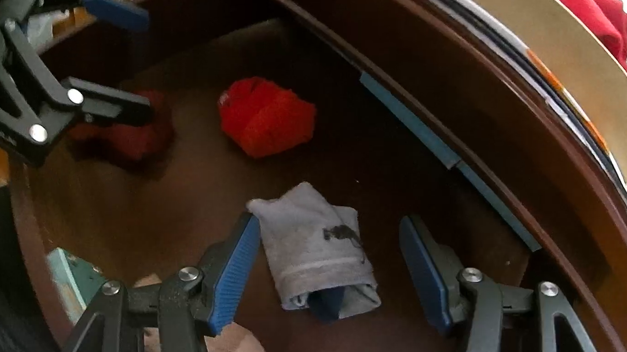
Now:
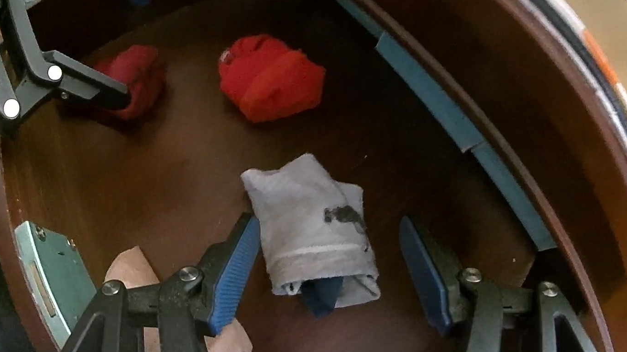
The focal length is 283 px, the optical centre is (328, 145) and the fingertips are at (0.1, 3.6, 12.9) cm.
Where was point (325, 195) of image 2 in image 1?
[322, 217]
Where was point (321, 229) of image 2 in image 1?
[321, 246]
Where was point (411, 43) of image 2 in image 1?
[386, 79]
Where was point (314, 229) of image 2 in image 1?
[315, 246]
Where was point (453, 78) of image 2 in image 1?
[425, 108]
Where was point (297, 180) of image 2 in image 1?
[297, 205]
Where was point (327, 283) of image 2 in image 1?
[332, 294]
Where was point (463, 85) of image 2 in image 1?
[434, 113]
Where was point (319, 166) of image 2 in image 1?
[316, 192]
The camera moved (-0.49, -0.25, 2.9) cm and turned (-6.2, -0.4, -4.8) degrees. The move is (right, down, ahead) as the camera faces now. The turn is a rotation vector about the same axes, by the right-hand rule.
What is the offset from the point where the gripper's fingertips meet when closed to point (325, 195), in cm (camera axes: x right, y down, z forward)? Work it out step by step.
Match in image 1: (322, 217)
Lens distortion: too large to triangulate
Depth by eye ≈ 19.2 cm
Right of the camera = (x - centre x) * depth / focal length = (325 - 328) * 19.2 / 283 = -0.2 cm
Down from the camera = (y - centre y) * depth / focal length = (195 - 145) * 19.2 / 283 = 3.4 cm
Offset = (right, down, depth) - fingertips = (-0.2, 3.4, 19.2) - (0.1, 3.6, 12.9) = (-0.3, -0.2, 6.3) cm
Would the fingertips close on that exact spot? no
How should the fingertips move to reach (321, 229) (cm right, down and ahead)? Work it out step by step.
Match in image 1: (321, 246)
Lens distortion: too large to triangulate
Depth by eye ≈ 17.9 cm
Right of the camera ≈ -0.5 cm
Down from the camera ≈ 5.5 cm
Offset = (right, down, depth) - fingertips = (-0.5, 5.5, 17.9) - (0.1, 3.6, 12.9) = (-0.6, 1.9, 5.0) cm
Would the fingertips close on that exact spot? no
